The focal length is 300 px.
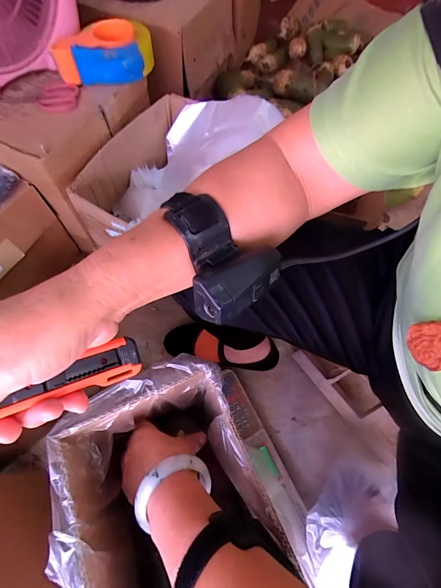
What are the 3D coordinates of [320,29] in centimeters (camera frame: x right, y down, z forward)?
(35.6, -93.7, 106.4)

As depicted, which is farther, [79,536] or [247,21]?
[247,21]

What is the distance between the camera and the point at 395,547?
292mm

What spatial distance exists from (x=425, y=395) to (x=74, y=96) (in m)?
0.727

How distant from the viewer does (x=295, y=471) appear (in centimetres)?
56.7

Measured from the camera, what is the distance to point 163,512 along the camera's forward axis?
0.235 meters

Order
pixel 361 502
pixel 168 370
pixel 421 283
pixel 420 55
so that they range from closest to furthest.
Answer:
1. pixel 420 55
2. pixel 421 283
3. pixel 168 370
4. pixel 361 502

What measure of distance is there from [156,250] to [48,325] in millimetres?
76

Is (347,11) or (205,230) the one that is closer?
(205,230)

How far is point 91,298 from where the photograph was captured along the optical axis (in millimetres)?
173

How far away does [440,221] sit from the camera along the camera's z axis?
0.620 feet

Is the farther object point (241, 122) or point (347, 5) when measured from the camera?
point (347, 5)

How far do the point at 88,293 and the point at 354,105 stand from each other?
210 millimetres

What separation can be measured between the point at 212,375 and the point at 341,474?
1.225ft

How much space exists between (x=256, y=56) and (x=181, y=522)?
127.2 centimetres

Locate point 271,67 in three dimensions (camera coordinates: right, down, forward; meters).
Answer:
(0.177, -0.781, 1.035)

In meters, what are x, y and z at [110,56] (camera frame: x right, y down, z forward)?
(-0.203, -0.440, 0.556)

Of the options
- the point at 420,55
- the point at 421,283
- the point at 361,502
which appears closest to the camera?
the point at 420,55

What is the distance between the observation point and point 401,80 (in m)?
0.181

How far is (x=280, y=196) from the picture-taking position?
232 mm

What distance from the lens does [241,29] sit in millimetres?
896

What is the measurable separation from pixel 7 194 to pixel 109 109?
0.796ft

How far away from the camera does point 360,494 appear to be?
0.468 metres
